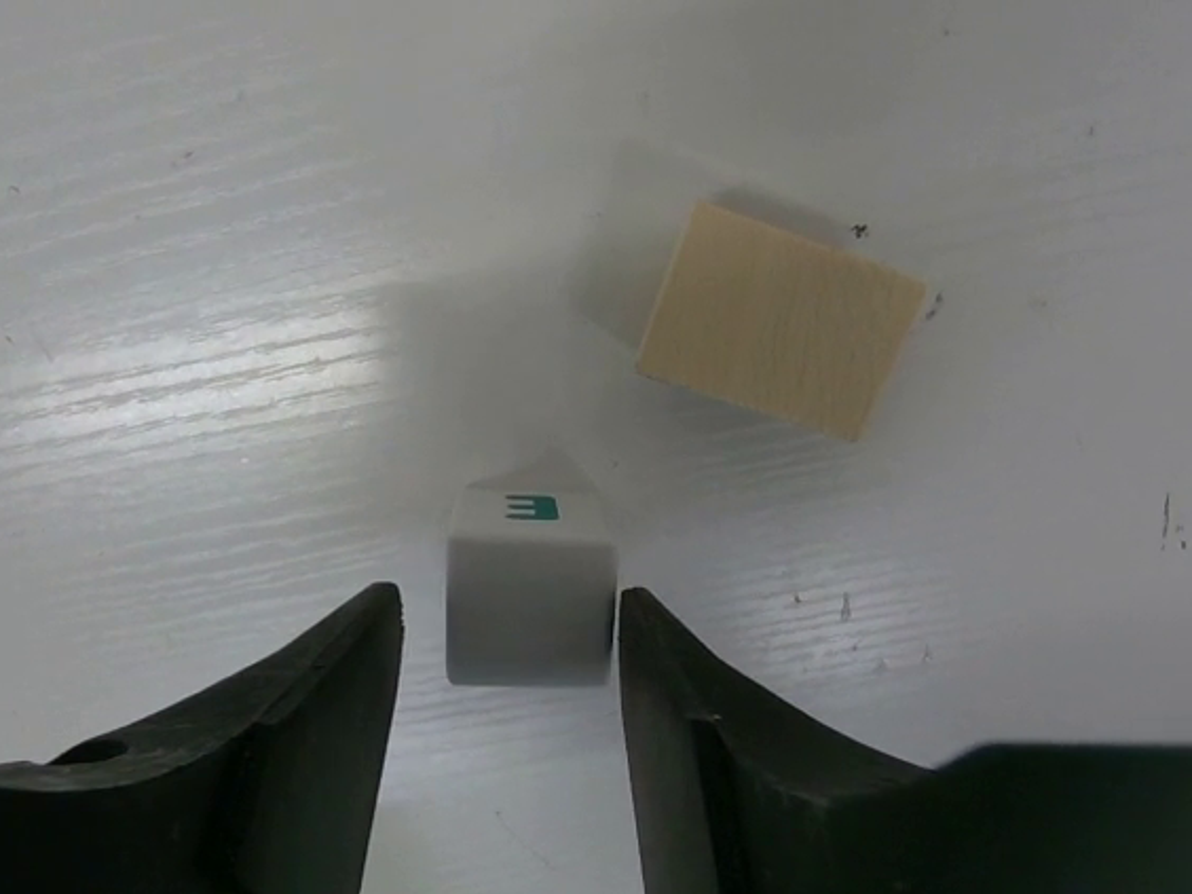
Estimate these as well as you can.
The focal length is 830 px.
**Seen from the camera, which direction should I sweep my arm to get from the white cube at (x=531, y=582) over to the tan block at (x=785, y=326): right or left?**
Right.

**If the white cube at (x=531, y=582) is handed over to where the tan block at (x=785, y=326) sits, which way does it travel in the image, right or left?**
Right.

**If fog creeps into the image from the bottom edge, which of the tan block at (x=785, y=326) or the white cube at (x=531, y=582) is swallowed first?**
The white cube.

